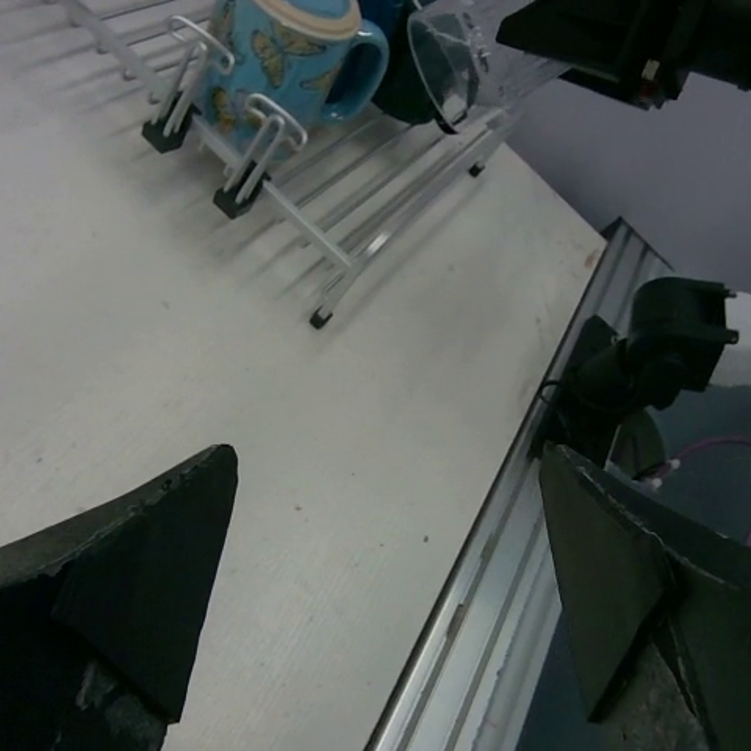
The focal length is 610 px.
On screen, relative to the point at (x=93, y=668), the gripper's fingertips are higher.
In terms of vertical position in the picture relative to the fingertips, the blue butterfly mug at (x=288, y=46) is further up.
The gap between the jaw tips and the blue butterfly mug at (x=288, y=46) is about 31.2cm.
